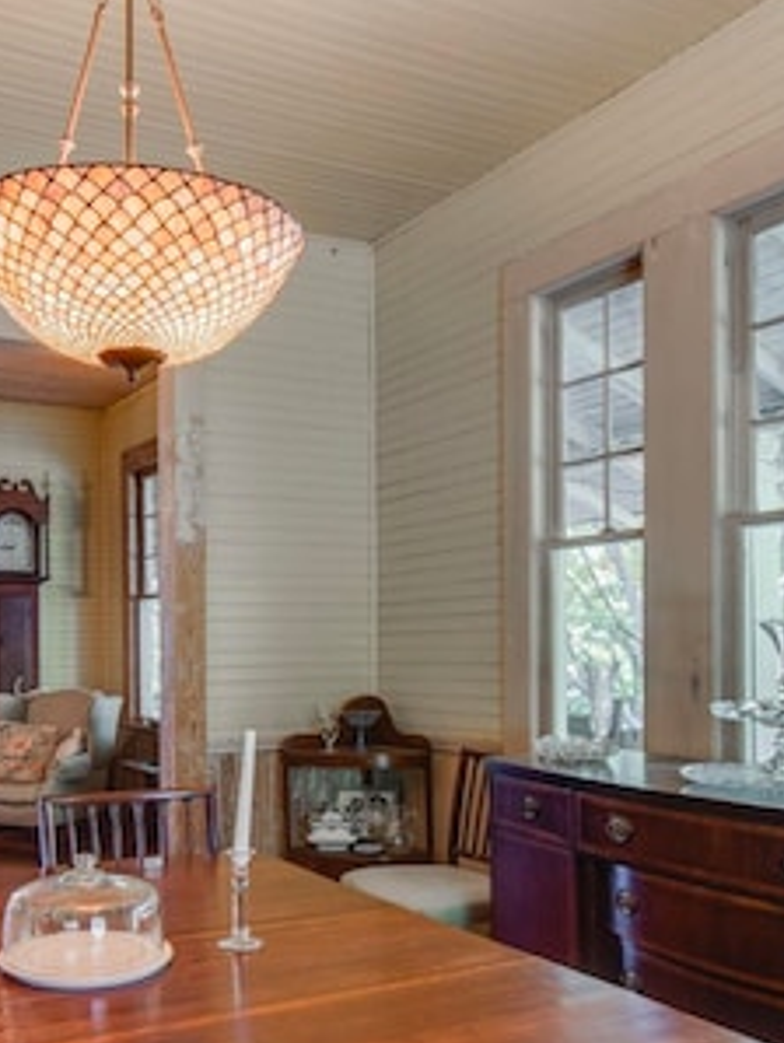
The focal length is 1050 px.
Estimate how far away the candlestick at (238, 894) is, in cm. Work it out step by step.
Endpoints: (249, 848), (239, 955)
Real size: about 19.7 cm
Apparent size = sqrt((249 - 239)^2 + (955 - 848)^2) = 107 px
Distance = focal length * real size / apparent size = 1050 * 19.7 / 107 = 193.3 cm
